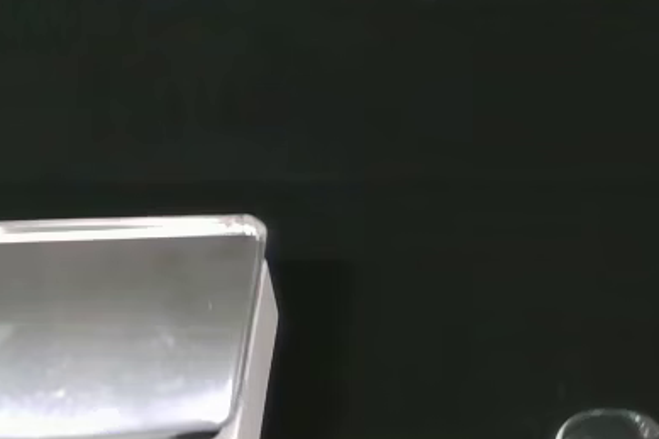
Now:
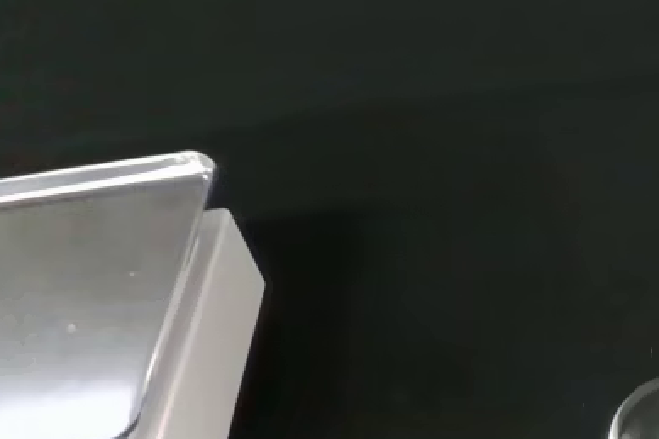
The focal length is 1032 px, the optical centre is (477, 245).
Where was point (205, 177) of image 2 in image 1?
[260, 237]
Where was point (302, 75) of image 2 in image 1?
[290, 145]
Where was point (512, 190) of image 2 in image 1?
[462, 262]
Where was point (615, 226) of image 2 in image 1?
[537, 299]
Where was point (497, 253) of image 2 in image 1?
[452, 309]
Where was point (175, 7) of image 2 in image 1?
[173, 67]
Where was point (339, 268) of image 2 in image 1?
[332, 308]
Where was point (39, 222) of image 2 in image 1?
[130, 257]
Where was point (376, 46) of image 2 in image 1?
[351, 129]
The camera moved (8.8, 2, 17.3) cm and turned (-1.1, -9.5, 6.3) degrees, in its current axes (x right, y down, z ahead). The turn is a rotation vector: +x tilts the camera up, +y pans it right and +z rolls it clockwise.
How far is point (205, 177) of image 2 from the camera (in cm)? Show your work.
Match in image 1: (260, 237)
Lens distortion: small
Corrected for the turn = (260, 237) rotated by (1.1, 9.5, -6.3) degrees = (433, 232)
Shift in x = 433 - 205 = 228 px
Pixels from centre = 433 - 477 = -44 px
Depth = (focal length * move right - pixels from centre * move ahead) / shift = (1032 * 8.8 - (-44) * 17.3) / 228 = (9081.6 - (-761.2)) / 228 = 9842.8 / 228 = 43.2 cm
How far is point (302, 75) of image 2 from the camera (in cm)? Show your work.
Match in image 1: (290, 145)
Lens distortion: small
Corrected for the turn = (290, 145) rotated by (1.1, 9.5, -6.3) degrees = (452, 138)
Shift in x = 452 - 302 = 150 px
Pixels from centre = 452 - 477 = -25 px
Depth = (focal length * move right - pixels from centre * move ahead) / shift = (1032 * 8.8 - (-25) * 17.3) / 150 = (9081.6 - (-432.5)) / 150 = 9514.1 / 150 = 63.4 cm
